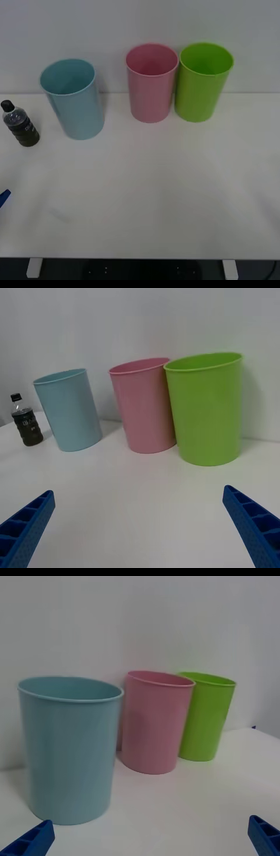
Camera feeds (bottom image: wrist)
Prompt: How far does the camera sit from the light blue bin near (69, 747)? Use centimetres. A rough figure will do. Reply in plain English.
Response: Relative to the camera, the light blue bin near (69, 747) sits at a depth of 37cm.

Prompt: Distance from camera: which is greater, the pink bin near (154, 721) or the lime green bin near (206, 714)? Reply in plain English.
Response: As for the pink bin near (154, 721) and the lime green bin near (206, 714), the farther away is the lime green bin.

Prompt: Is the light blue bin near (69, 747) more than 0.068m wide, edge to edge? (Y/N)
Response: Y

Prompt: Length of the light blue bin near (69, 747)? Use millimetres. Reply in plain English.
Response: Tip to tip, the light blue bin near (69, 747) measures about 263mm.

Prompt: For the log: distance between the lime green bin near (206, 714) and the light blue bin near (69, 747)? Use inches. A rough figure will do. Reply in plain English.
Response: The light blue bin near (69, 747) lies at a distance from the lime green bin near (206, 714) of about 15in.

